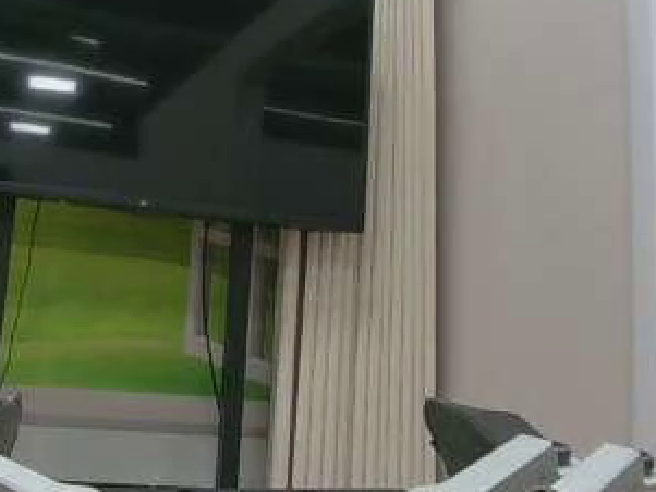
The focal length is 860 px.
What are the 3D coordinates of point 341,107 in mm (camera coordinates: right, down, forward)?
(22, -299, 1855)

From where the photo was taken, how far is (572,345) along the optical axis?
1623mm

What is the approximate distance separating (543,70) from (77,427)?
1.22 meters

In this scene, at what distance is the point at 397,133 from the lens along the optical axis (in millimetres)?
2008

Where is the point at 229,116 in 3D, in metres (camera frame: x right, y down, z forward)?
(-0.207, -0.270, 1.753)

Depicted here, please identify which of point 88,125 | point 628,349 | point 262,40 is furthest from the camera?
point 262,40

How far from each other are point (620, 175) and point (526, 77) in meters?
0.36

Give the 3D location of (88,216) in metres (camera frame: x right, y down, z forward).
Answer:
(-0.538, -0.066, 1.852)

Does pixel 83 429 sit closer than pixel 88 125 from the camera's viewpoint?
No

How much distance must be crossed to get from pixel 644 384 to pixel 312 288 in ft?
2.33

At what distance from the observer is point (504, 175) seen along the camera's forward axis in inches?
73.02

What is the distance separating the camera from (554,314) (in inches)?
65.90

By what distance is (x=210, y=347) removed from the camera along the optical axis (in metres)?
1.93

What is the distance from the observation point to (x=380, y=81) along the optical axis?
6.599 feet

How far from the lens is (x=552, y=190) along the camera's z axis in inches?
67.45

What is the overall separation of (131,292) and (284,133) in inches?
19.41

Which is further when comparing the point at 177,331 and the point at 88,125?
the point at 177,331

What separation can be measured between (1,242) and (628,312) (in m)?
1.16

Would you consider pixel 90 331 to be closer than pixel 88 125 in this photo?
No

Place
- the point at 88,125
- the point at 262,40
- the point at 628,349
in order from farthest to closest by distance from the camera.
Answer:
1. the point at 262,40
2. the point at 88,125
3. the point at 628,349

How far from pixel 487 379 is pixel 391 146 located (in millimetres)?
557

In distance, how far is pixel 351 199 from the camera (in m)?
1.84

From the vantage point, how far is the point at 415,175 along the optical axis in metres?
2.01
